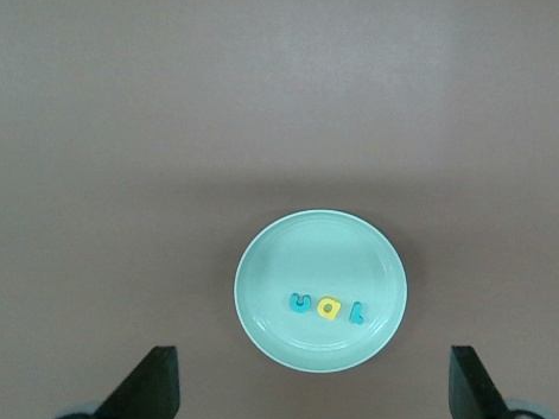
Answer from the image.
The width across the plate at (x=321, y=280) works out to 0.198 metres.
